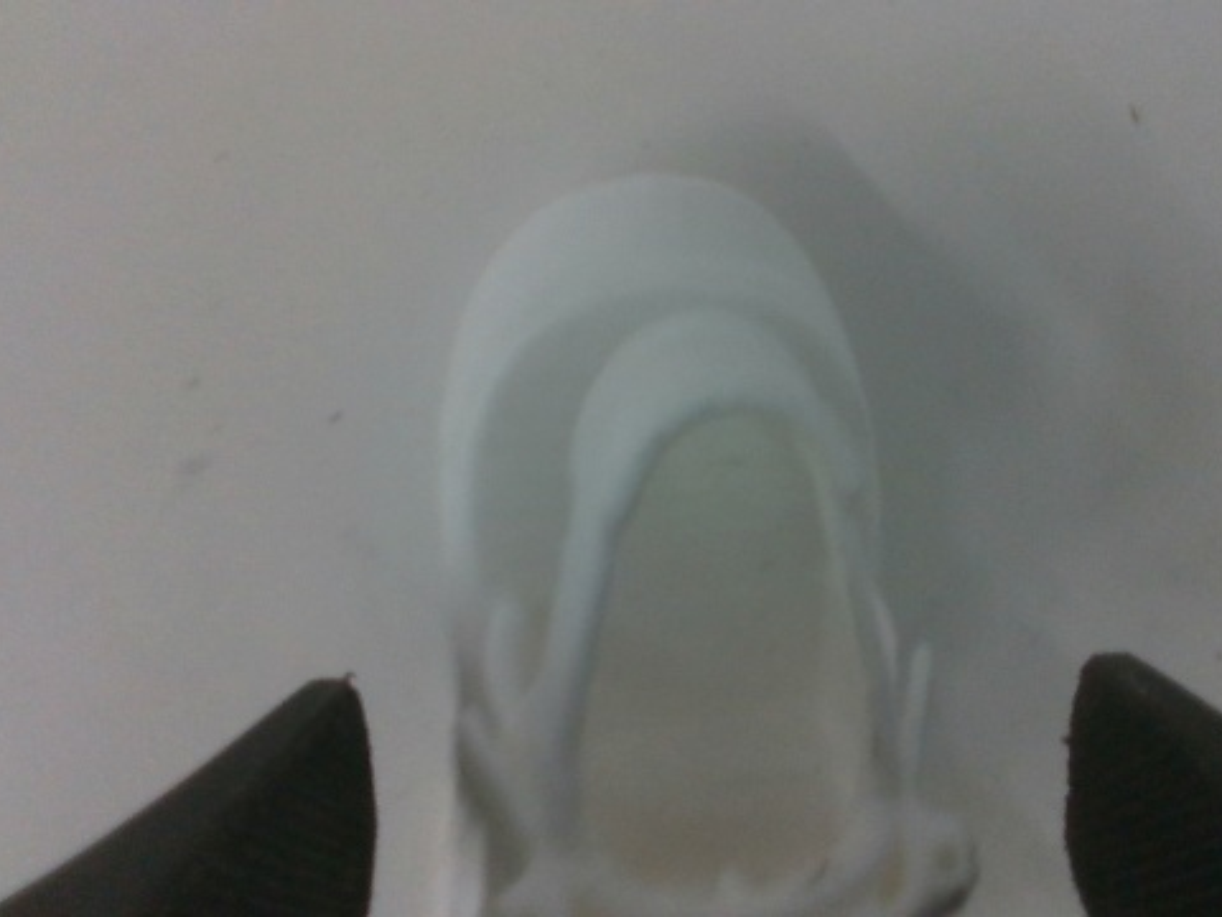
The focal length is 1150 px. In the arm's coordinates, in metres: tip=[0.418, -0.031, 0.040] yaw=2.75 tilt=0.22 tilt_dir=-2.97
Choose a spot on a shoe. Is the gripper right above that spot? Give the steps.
Shoe: pixel (683, 510)
Going straight down, the gripper lands at: (692, 659)
Gap right in the image ≈ 0.000 m
Gap up in the image ≈ 0.018 m
Image right, in the arm's axes = (cos(yaw), sin(yaw)) = (cos(2.75), sin(2.75)) = (-0.924, 0.382)
Image up, in the arm's axes = (-sin(yaw), cos(yaw)) = (-0.382, -0.924)
Move = gap right × image right + gap up × image up = 0.000 × (-0.924, 0.382) + 0.018 × (-0.382, -0.924) = (-0.007, -0.017) m
New position = tip + move = (0.418, -0.031) + (-0.007, -0.017) = (0.411, -0.048) m
Distance to move = √((-0.007)² + (-0.017)²) = 0.018 m
Lined up (within 0.02 m)? 0.018 < 0.02, so yes
